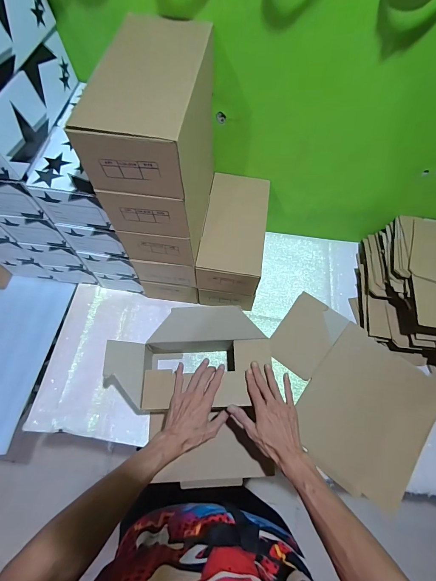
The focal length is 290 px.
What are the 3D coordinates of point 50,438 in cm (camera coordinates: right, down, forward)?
(-78.4, 69.3, 136.3)

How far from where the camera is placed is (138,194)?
43.7 centimetres

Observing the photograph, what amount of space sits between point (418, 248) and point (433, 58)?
379mm

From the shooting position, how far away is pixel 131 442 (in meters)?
0.638

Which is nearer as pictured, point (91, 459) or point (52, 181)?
point (52, 181)

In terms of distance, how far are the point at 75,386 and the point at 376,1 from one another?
89.5 centimetres

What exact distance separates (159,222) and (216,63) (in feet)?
0.978

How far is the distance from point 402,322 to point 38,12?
909 mm

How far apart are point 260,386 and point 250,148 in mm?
507

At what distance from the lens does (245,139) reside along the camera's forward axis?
0.621 metres

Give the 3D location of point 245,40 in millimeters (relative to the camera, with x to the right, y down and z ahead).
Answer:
(44, -405, 472)

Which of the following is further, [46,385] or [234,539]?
[46,385]

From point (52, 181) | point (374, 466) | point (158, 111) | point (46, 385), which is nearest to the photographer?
point (158, 111)

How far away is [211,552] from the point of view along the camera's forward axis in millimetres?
373

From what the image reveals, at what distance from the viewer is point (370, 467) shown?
62.4cm

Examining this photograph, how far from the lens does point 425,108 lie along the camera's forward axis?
0.529 meters

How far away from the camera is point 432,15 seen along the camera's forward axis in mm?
414

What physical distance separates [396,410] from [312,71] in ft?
2.319

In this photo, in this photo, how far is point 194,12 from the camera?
0.448m

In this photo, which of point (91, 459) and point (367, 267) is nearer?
point (367, 267)

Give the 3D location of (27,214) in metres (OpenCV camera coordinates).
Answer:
(-0.350, -0.140, 0.535)

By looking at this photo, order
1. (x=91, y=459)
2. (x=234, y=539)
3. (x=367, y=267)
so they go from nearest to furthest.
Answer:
(x=234, y=539) → (x=367, y=267) → (x=91, y=459)

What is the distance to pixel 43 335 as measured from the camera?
739mm
